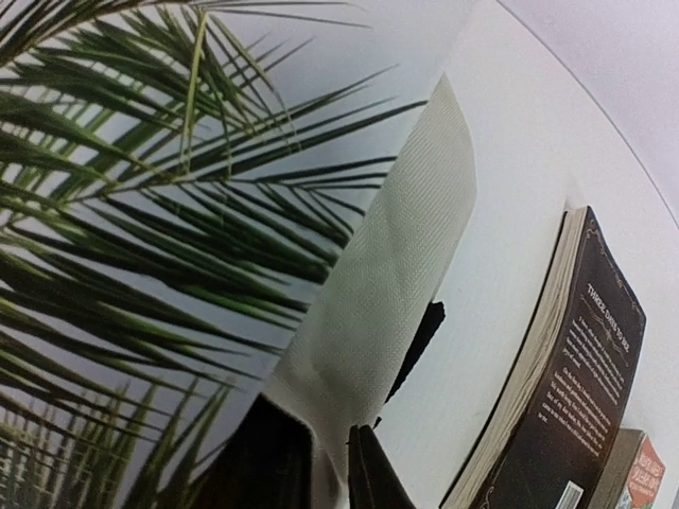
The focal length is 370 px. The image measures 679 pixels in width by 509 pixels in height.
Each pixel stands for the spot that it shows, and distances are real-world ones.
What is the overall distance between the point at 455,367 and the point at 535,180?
0.455 feet

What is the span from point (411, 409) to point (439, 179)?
111 mm

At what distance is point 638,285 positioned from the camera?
0.837ft

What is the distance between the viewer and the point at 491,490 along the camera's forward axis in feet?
0.474

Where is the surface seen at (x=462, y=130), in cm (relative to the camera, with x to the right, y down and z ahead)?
(7.6, -7.3, 19.7)

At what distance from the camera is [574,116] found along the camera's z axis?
0.856ft

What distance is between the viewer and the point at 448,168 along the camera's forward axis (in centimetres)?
18.0

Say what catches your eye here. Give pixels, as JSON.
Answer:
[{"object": "cream lip fabric", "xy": [393, 266]}, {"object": "palm-leaf cover", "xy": [160, 212]}]

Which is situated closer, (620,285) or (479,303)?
(479,303)

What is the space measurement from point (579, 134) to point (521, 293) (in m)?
0.180

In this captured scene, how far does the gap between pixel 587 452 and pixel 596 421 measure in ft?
0.074

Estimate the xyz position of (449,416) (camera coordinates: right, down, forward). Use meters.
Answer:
(0.057, 0.079, 0.161)

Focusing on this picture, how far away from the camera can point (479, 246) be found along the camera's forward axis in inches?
7.28

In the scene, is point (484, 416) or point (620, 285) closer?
point (484, 416)

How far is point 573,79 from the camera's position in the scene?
27.9 centimetres

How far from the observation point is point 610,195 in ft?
0.853

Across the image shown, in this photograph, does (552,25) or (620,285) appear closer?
(620,285)

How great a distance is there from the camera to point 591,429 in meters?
0.186
